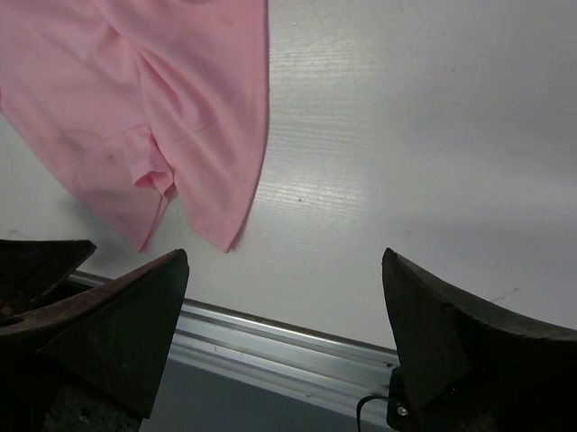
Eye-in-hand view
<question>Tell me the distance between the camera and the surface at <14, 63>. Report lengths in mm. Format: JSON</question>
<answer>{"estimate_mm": 413}</answer>
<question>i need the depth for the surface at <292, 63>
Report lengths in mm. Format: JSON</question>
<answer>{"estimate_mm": 291}</answer>
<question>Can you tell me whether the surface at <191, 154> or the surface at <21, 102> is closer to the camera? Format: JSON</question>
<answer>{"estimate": "surface at <191, 154>"}</answer>
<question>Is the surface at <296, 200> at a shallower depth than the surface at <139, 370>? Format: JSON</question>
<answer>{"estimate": false}</answer>
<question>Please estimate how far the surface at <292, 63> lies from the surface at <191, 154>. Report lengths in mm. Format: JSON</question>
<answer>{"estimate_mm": 134}</answer>
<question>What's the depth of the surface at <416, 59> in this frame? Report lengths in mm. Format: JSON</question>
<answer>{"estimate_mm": 256}</answer>
